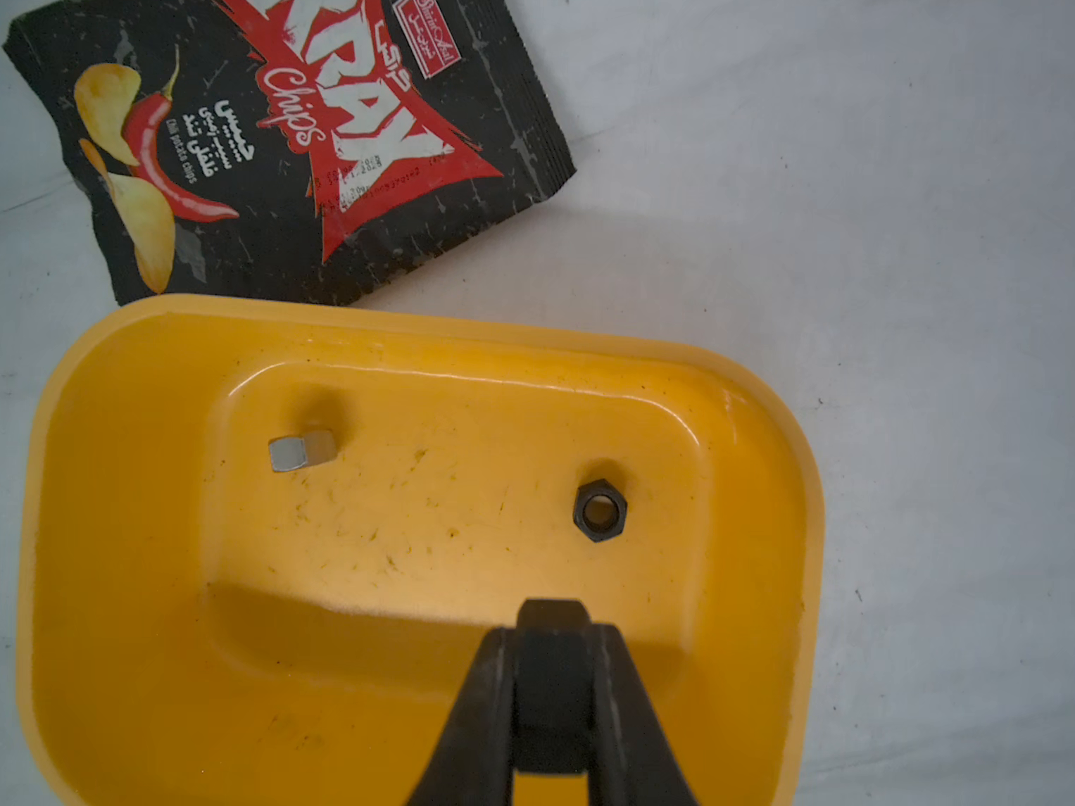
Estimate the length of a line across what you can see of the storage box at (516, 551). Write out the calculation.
True size ≈ 24.5 cm
Endpoints: (22, 551), (821, 551)
Size in pixels = 821 - 22 = 799 px
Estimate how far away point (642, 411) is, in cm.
20.3
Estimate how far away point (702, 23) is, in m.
0.202
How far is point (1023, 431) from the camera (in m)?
0.201
